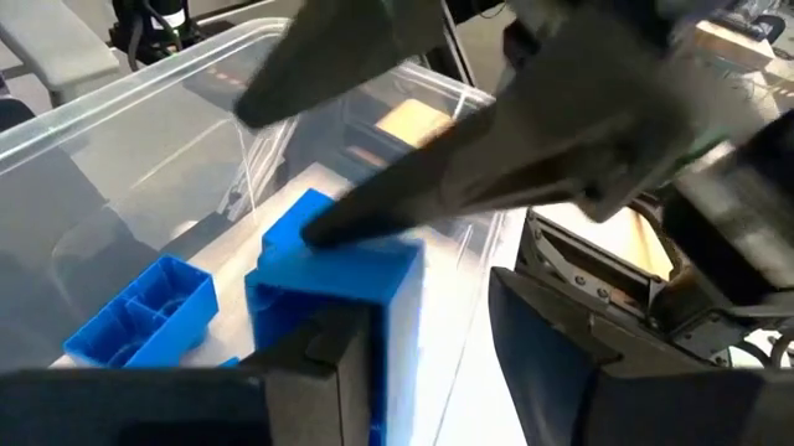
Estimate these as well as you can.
Aligning the fingers with the small blue studded brick at pixel column 330, row 268, as seen in the wrist camera, takes a vertical move of 0.015 metres up.
